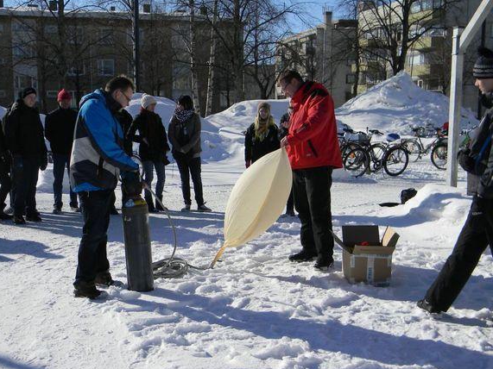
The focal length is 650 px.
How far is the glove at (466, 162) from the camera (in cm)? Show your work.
Edges: (460, 148), (472, 173)
Real span ≈ 19.0 cm
Apparent span = √((472 - 460)² + (173 - 148)²) = 28 px
Depth = focal length × real span / apparent span = 650 × 19.0 / 28 = 441.1 cm
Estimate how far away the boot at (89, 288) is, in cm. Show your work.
Edges: (73, 288), (103, 292)
Real span ≈ 23.8 cm
Apparent span = √((103 - 73)² + (292 - 288)²) = 30 px
Depth = focal length × real span / apparent span = 650 × 23.8 / 30 = 515.7 cm
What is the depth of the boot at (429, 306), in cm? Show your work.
Edges: (418, 300), (438, 314)
Real span ≈ 17.5 cm
Apparent span = √((438 - 418)² + (314 - 300)²) = 24 px
Depth = focal length × real span / apparent span = 650 × 17.5 / 24 = 474.0 cm
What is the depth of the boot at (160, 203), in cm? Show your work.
Edges: (157, 195), (161, 211)
Real span ≈ 25.0 cm
Apparent span = √((161 - 157)² + (211 - 195)²) = 16 px
Depth = focal length × real span / apparent span = 650 × 25.0 / 16 = 1015.6 cm
